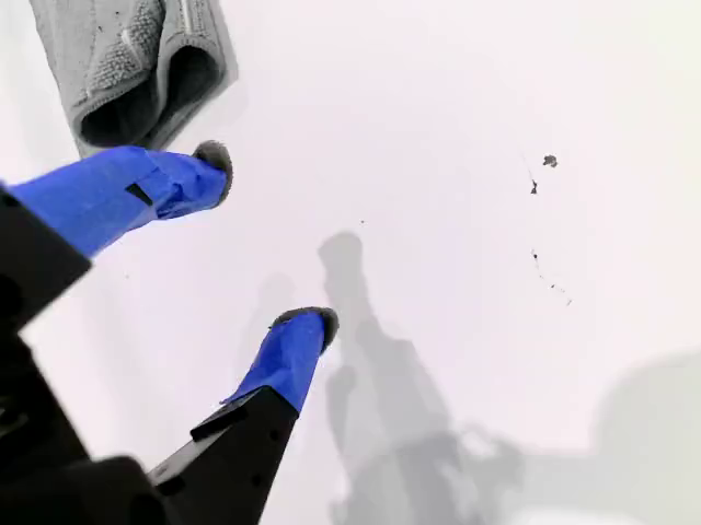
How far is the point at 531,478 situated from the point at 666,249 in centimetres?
8.4

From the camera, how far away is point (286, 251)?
225mm

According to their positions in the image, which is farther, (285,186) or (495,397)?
(285,186)

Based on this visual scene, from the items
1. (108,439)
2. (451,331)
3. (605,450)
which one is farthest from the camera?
(108,439)

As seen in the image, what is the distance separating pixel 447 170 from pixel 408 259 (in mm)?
36

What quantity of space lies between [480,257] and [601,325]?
0.043m

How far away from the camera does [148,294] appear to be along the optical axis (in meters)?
0.290

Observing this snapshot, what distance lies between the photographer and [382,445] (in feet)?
0.645

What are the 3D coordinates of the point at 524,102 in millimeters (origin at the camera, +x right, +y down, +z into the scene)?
(56, -53, 164)

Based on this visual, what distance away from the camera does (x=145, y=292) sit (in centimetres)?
29.3

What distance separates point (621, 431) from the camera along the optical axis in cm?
14.8

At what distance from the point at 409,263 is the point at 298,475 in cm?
11.1

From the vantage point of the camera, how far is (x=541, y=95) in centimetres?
16.0

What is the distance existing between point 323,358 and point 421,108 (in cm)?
11.0

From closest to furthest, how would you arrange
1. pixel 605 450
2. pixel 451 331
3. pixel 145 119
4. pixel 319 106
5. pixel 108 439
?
pixel 605 450
pixel 451 331
pixel 319 106
pixel 145 119
pixel 108 439

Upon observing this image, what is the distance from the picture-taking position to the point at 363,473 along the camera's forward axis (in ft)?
0.663

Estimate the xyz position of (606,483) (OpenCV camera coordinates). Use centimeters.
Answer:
(7.6, 6.7, 15.0)

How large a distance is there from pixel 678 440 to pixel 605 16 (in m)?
0.125

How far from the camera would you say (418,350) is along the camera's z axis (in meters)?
0.187

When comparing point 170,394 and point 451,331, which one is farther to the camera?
point 170,394

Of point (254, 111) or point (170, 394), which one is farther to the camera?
point (170, 394)

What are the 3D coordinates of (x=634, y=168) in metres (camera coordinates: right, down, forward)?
(0.082, -0.027, 0.145)

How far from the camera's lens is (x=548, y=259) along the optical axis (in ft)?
0.522
